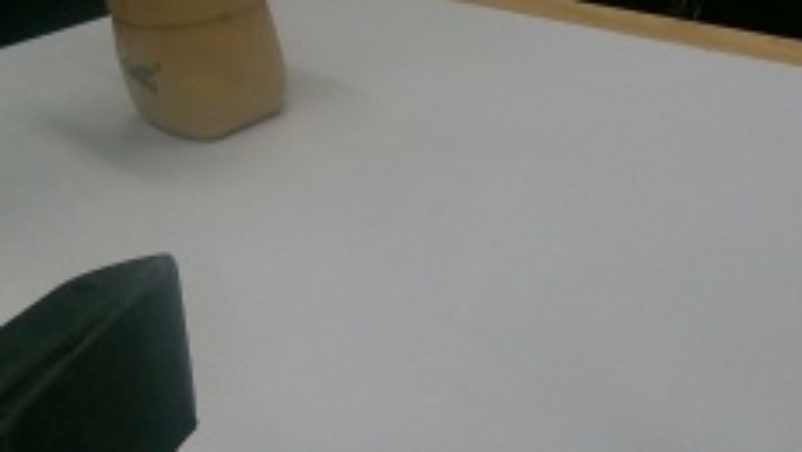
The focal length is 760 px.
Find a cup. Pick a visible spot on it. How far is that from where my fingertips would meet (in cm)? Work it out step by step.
Where the fingertips would meet: at (548, 310), depth ≈ 11.2 cm
Cup: at (197, 50), depth ≈ 34.6 cm
Ahead = object depth − fingertip depth = 34.6 − 11.2 = 23.4 cm
Right of the fingertips ≈ -14.1 cm
Down from the fingertips ≈ -10.1 cm
Distance = √(ahead² + right² + down²) = √(23.4² + (-14.1)² + (-10.1)²) = 29.1 cm
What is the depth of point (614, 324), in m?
0.240
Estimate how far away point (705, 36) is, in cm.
50.3
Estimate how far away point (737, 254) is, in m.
0.268
